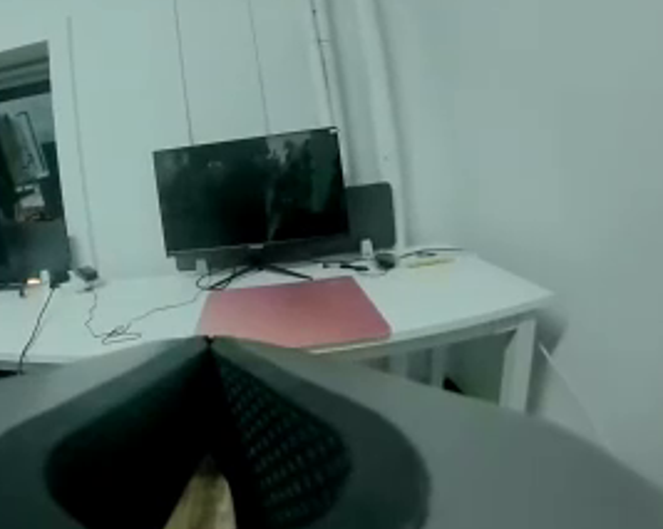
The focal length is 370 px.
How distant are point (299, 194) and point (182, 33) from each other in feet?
2.682

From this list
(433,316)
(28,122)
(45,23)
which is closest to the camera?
(433,316)

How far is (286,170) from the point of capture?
3.939ft

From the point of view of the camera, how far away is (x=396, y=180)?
56.54 inches

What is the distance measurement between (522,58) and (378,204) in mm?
680

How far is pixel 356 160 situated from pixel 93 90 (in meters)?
1.119

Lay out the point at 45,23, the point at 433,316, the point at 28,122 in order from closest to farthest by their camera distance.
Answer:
1. the point at 433,316
2. the point at 45,23
3. the point at 28,122

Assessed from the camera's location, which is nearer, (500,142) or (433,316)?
(433,316)

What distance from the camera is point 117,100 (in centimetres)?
122.0

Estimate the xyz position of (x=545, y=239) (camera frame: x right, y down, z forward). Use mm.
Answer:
(587, -44, 1043)

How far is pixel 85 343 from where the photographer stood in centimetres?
81.9

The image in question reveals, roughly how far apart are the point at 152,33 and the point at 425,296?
1.366m

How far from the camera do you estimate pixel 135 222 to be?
1364mm

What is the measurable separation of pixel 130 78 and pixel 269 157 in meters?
0.697

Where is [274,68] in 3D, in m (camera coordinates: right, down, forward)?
(-0.195, -0.757, 1.323)

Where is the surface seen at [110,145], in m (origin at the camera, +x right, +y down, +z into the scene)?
(-0.868, -0.449, 1.261)

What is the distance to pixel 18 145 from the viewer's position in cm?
132.3

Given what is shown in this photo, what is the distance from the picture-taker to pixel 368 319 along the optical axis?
95.3cm

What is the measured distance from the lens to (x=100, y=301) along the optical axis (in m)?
1.093

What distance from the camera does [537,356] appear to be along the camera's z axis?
3.880ft

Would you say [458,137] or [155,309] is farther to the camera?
[458,137]

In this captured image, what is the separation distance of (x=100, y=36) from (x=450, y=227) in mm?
1629
